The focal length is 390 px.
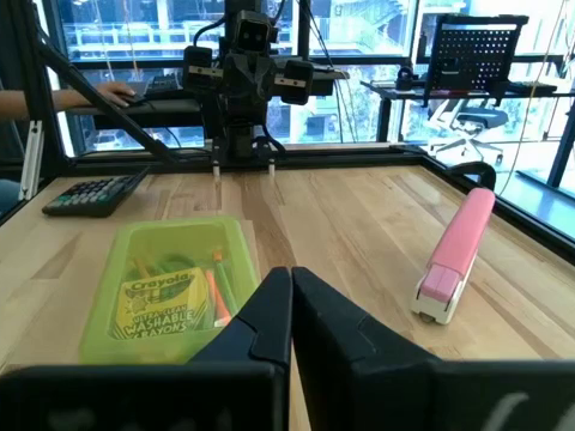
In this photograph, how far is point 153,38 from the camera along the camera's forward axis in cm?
287.6

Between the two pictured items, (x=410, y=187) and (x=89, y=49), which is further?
(x=89, y=49)

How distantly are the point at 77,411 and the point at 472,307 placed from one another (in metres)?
0.42

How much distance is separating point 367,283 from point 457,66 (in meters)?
2.19

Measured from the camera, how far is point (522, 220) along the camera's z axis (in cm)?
55.9

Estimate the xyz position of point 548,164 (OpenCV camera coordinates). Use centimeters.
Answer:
(212.3, -41.6, 334.0)

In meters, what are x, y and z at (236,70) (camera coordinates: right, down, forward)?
(-0.070, -0.199, 0.531)

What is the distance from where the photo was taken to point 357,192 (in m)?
0.67

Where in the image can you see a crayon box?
(163, 301)

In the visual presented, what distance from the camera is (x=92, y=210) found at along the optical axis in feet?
1.80

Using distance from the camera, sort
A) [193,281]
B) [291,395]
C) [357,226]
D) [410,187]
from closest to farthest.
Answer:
[291,395] → [193,281] → [357,226] → [410,187]

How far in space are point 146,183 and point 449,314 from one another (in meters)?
0.53

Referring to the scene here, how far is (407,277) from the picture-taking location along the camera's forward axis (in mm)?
433

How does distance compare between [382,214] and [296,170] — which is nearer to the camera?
[382,214]

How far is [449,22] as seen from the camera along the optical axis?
2.12m

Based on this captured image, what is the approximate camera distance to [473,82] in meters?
2.28

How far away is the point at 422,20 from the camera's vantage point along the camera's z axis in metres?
2.91

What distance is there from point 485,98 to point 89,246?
95.35 inches
